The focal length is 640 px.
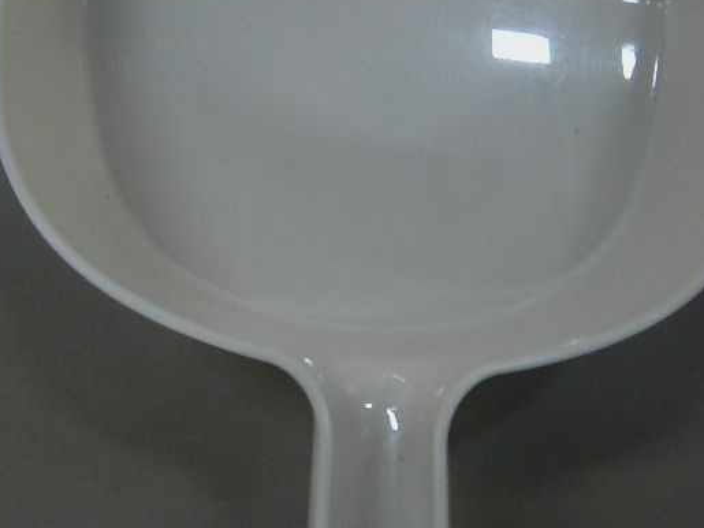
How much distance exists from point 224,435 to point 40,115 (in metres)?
0.113

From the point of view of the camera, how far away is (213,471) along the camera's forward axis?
20.3cm

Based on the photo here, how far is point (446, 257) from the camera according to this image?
216 mm

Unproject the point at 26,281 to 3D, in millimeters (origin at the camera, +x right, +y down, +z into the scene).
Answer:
(-107, 6, 206)

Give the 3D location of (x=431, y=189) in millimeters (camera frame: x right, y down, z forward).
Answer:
(27, -26, 219)

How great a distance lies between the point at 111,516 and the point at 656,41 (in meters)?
0.247

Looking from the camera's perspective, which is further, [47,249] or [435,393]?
[47,249]

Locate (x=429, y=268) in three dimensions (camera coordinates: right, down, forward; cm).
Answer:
(2.6, 0.2, 21.5)

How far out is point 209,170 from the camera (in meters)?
0.215

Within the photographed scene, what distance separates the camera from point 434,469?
146 mm

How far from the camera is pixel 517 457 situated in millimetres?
210

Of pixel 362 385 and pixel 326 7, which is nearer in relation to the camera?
pixel 362 385

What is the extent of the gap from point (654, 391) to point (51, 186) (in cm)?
19.9

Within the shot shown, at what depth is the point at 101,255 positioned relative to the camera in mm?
165

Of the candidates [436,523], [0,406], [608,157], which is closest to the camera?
[436,523]

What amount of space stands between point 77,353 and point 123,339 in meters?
0.015

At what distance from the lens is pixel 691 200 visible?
0.196 meters

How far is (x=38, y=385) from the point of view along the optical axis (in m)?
0.202

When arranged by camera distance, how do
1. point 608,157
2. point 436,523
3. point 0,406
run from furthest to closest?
1. point 608,157
2. point 0,406
3. point 436,523

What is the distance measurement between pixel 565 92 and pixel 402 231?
0.253 ft

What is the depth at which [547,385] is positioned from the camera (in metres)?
0.214

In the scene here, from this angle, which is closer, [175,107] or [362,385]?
[362,385]

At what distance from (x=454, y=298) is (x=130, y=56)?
13.8cm
